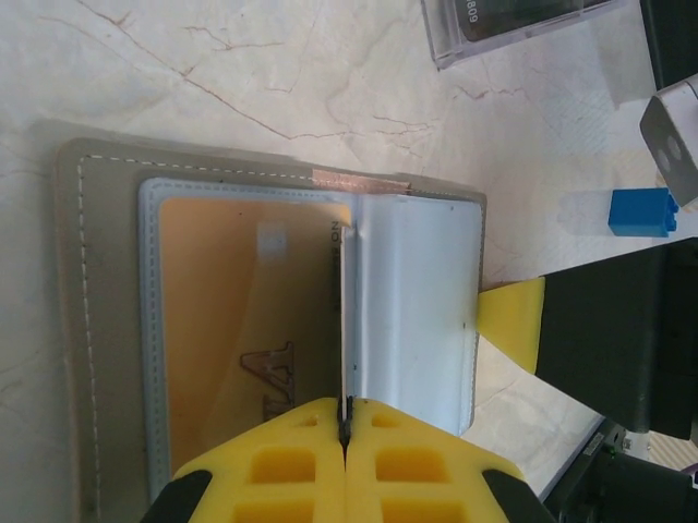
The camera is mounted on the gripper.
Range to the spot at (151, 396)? Somewhere near 8.9 cm.
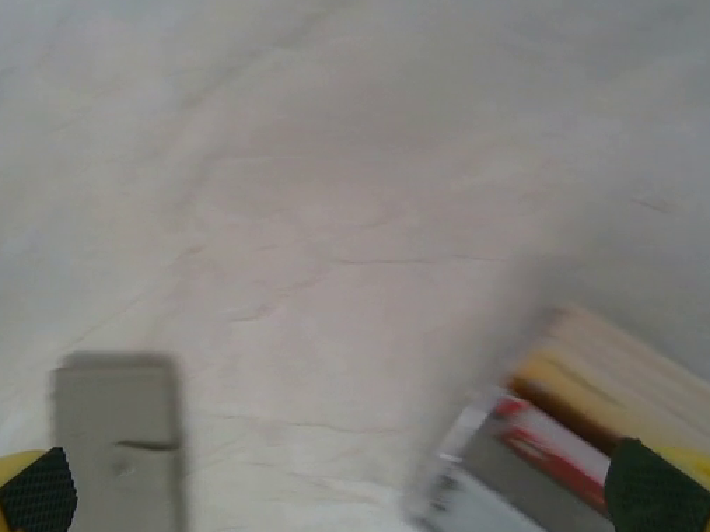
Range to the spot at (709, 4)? Somewhere near 23.4 cm.
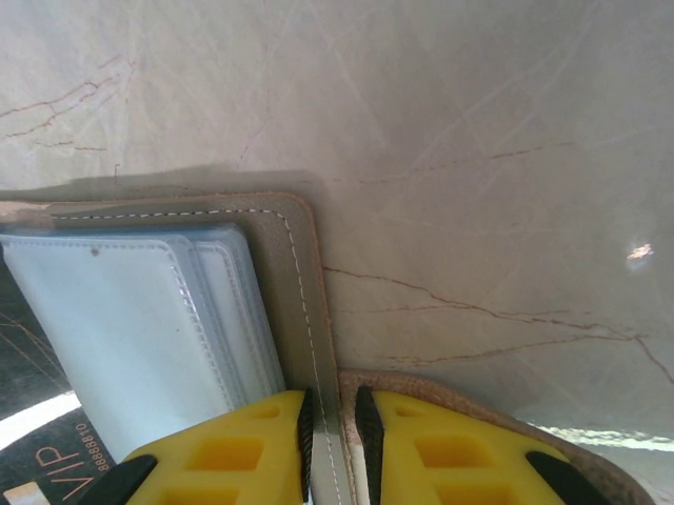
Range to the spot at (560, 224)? Somewhere near 6.4 cm.
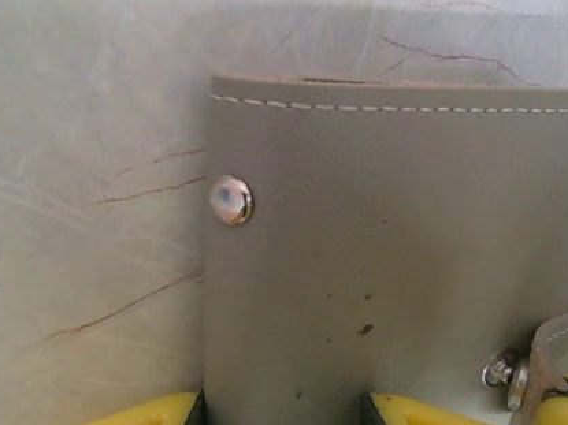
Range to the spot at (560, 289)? Somewhere near 10.0 cm.
